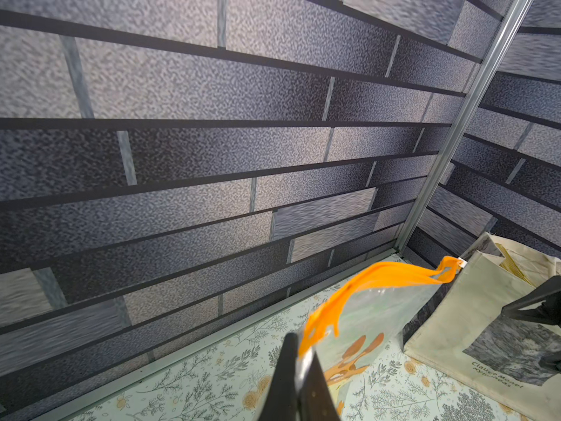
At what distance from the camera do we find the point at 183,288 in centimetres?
47.9

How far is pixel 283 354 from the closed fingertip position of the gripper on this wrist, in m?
0.017

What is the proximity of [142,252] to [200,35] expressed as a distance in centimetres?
30.4

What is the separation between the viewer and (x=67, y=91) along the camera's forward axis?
24.8cm

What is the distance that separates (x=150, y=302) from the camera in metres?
0.453

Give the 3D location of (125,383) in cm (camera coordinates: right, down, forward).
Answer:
(-30.7, 32.2, 49.1)

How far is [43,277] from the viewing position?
0.329 metres

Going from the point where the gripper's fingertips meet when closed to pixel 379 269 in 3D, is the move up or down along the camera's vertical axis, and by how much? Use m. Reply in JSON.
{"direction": "up", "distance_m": 0.024}

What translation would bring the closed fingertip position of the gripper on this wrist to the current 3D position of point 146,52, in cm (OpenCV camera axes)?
(-15.2, -21.3, 17.3)

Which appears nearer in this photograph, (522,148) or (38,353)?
(38,353)

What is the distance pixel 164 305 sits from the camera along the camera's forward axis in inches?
18.70

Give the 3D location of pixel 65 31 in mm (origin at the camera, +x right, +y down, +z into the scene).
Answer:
(-196, -154, 228)

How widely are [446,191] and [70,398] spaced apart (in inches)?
43.15

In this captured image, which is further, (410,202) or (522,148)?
(410,202)

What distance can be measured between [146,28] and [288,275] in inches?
22.11

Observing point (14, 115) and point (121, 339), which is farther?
point (121, 339)

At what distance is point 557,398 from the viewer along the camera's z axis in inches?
18.93

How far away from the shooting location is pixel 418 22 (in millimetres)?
456

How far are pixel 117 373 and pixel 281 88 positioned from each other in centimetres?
60.3

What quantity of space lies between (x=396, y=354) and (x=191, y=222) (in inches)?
22.99

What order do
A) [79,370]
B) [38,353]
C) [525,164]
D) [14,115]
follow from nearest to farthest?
[14,115] → [38,353] → [79,370] → [525,164]

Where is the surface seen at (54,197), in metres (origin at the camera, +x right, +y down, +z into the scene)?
(-0.261, -0.014, 0.289)

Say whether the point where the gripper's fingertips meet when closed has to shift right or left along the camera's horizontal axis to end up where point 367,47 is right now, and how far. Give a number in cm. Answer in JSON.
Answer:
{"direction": "right", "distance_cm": 15.6}

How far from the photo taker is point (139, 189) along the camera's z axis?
1.097ft

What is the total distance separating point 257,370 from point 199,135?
0.473 meters

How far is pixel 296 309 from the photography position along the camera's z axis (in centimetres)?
66.0

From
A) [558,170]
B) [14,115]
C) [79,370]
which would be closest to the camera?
[14,115]
